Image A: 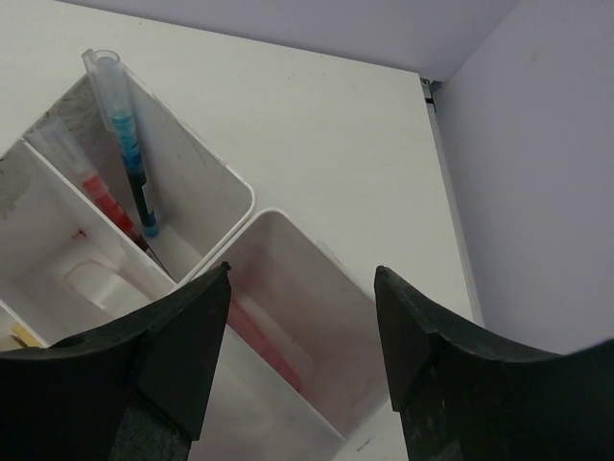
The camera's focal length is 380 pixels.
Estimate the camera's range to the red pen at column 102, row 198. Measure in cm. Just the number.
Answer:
18.4
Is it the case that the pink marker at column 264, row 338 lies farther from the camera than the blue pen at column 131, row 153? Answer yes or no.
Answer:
yes
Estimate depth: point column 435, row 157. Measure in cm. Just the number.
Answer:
39.9
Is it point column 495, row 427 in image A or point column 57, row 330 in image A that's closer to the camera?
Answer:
point column 495, row 427 in image A
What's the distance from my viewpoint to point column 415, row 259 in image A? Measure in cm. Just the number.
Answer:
34.4
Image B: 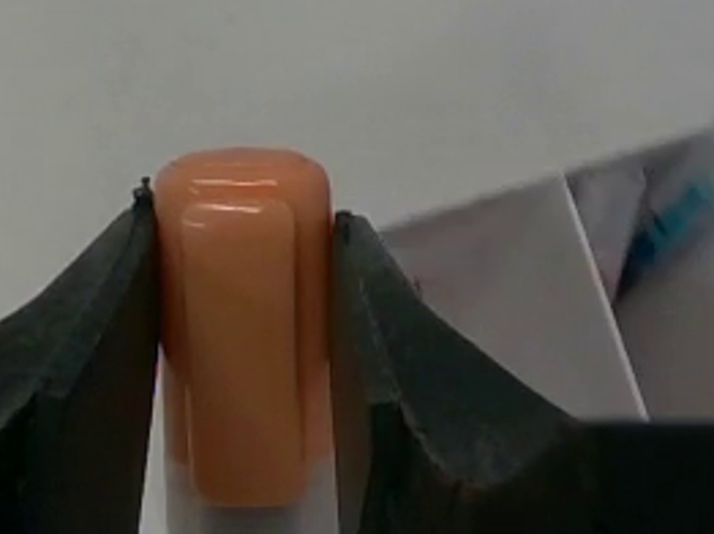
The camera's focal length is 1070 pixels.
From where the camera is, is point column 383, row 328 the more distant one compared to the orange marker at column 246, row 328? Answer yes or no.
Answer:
no
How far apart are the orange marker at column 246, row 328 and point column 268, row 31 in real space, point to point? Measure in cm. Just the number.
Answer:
25.1
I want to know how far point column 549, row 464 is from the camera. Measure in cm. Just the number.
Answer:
3.8
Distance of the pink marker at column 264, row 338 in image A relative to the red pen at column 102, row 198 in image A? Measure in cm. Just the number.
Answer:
14.3
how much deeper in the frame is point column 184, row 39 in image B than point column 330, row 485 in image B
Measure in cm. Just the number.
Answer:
21.2
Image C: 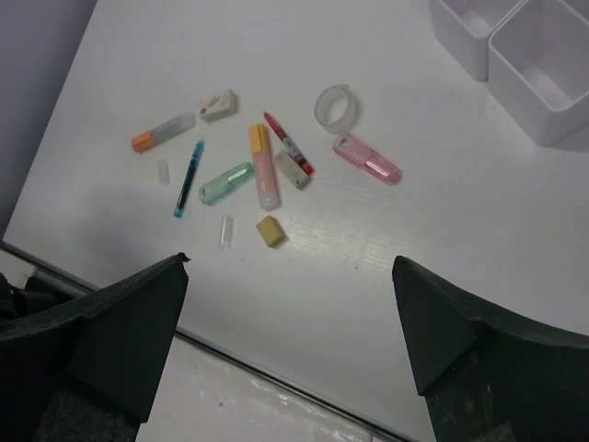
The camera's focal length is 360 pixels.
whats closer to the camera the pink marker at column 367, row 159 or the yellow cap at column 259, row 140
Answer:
pink marker
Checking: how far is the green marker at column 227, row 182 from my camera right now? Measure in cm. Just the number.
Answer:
47.3
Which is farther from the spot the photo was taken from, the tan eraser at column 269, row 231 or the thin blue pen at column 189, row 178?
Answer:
thin blue pen
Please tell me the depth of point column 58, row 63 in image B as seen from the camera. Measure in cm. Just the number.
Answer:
34.7
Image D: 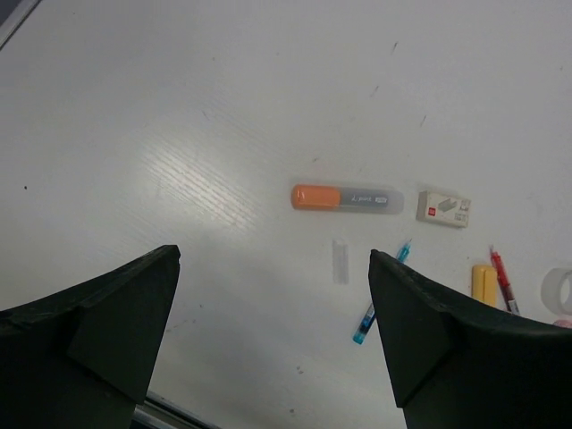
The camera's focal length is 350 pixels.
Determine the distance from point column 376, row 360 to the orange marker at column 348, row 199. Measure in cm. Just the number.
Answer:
17.1
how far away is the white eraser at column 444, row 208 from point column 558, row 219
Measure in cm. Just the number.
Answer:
16.8
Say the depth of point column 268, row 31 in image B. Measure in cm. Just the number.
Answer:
37.0
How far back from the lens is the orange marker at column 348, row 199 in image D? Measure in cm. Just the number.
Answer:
35.1
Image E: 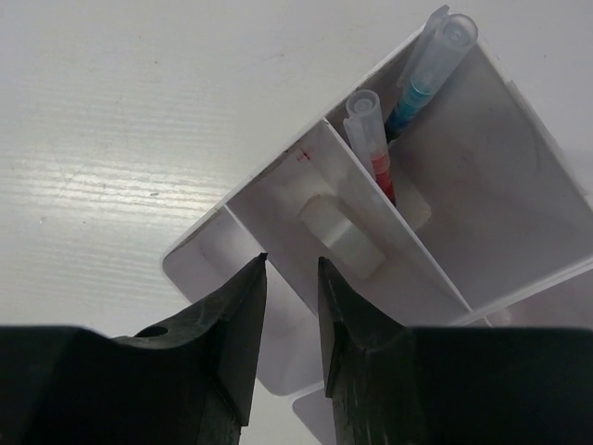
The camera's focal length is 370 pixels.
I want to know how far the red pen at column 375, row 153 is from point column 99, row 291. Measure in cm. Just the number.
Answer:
20.6
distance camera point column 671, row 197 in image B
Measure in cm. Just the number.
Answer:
27.5
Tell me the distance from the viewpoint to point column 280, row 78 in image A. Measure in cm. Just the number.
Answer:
36.8
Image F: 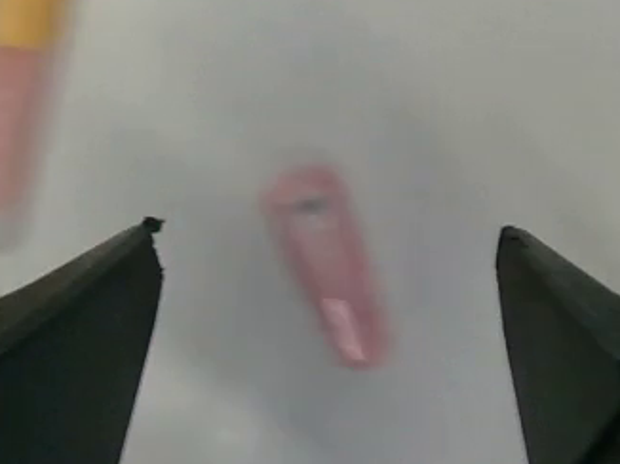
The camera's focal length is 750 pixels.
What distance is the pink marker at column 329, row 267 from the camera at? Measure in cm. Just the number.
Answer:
28.4
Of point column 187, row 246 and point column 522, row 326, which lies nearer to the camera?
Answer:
point column 522, row 326
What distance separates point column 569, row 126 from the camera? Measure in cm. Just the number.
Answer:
29.2
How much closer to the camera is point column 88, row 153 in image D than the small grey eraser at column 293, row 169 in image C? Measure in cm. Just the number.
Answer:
12.0
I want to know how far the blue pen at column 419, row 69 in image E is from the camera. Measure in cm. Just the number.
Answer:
12.1
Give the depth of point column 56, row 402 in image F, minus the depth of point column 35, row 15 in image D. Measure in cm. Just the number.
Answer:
-20.7
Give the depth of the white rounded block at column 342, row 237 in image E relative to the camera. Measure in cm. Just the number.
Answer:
20.4
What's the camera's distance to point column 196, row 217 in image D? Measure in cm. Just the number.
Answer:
33.3
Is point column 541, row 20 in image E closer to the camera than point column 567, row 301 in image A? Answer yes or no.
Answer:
yes
